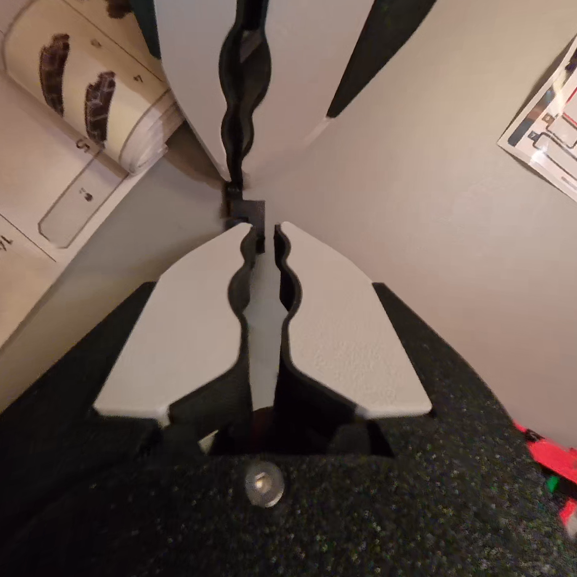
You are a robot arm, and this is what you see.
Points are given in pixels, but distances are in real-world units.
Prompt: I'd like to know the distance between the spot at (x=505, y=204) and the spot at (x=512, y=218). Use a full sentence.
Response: The real-world distance between the spot at (x=505, y=204) and the spot at (x=512, y=218) is approximately 7 millimetres.

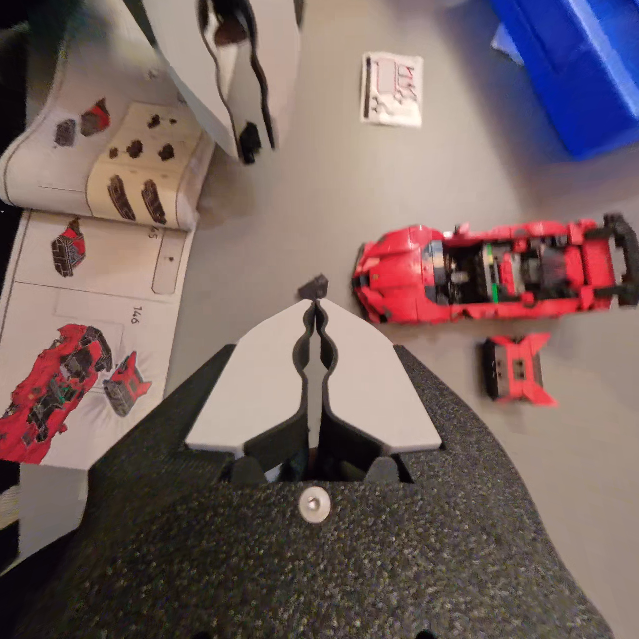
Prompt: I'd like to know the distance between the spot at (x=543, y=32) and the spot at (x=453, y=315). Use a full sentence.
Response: The real-world distance between the spot at (x=543, y=32) and the spot at (x=453, y=315) is approximately 216 millimetres.

